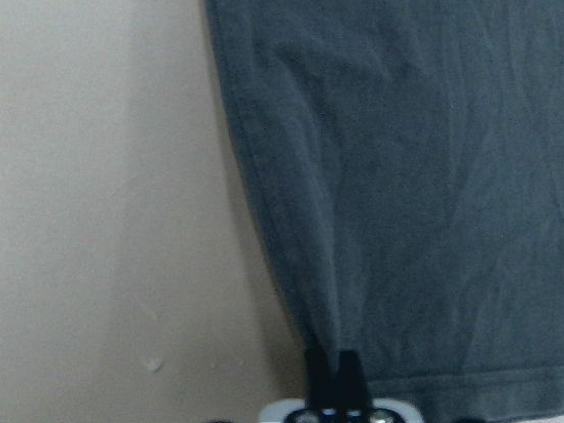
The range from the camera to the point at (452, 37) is 21.0 cm.
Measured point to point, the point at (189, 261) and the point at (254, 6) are 10.6 cm apart.
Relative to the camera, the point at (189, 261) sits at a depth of 19.0 cm.
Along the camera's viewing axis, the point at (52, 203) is 18.0 cm out.
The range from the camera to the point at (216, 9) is 19.2 cm.
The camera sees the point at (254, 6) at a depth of 19.4 cm.
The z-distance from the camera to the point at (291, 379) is 19.4 cm.
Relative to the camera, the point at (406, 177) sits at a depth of 19.3 cm.
